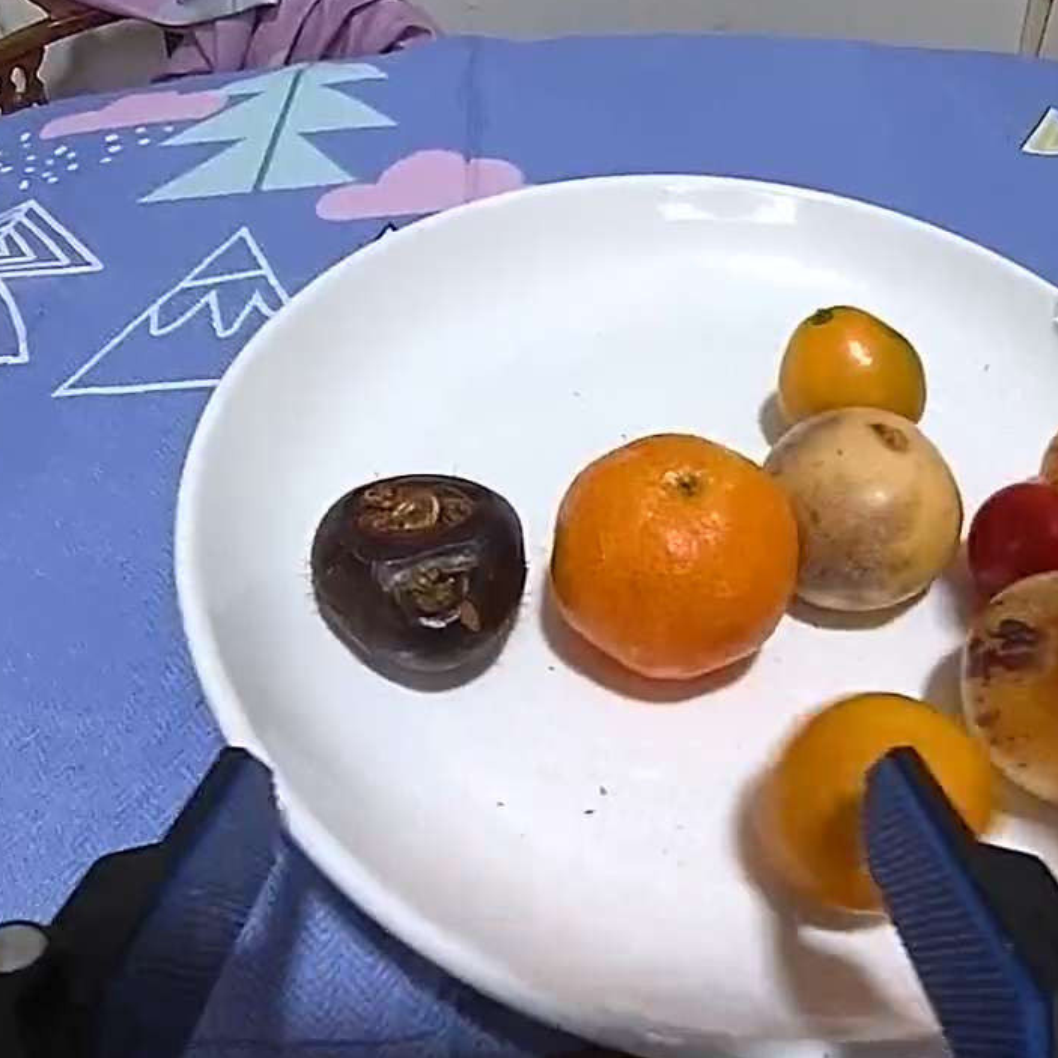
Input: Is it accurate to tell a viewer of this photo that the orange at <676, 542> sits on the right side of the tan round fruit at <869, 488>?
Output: no
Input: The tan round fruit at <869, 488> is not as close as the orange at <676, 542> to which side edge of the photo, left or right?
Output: left
